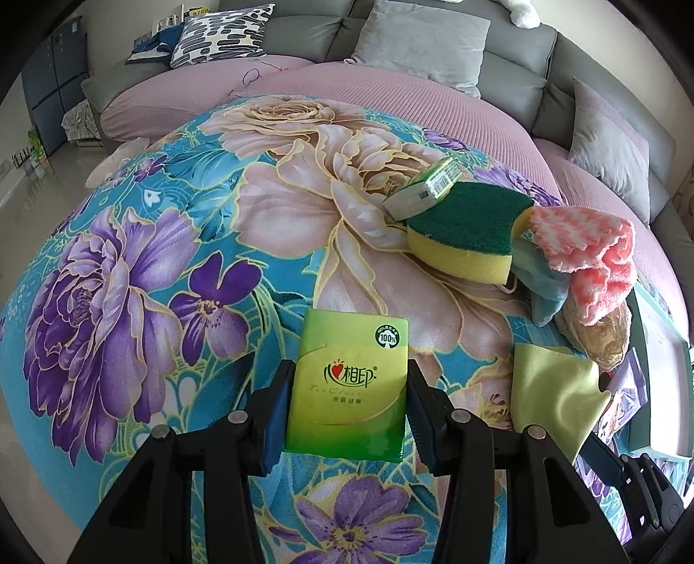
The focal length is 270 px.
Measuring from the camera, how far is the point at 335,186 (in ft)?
0.707

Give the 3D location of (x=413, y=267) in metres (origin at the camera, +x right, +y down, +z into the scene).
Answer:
(0.049, -0.022, 0.188)

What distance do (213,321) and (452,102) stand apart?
62.5cm

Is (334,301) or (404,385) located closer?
(404,385)

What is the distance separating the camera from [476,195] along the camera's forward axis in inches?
7.09

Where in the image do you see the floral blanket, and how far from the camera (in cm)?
[182,243], 17.3 cm

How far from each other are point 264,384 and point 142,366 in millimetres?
82

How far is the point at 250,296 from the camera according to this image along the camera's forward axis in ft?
0.513

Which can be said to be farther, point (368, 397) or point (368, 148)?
point (368, 148)

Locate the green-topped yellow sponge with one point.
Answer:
(464, 234)

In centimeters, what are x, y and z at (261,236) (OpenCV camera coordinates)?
(-6.1, -4.5, 18.2)

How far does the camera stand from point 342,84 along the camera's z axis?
419 millimetres

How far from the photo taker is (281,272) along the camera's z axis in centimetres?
16.9

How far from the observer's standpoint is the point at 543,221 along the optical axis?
0.142m

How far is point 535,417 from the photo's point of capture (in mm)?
129

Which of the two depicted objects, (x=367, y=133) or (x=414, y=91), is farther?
(x=414, y=91)

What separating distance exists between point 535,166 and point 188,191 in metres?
0.556

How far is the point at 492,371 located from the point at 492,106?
849mm

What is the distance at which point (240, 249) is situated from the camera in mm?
174
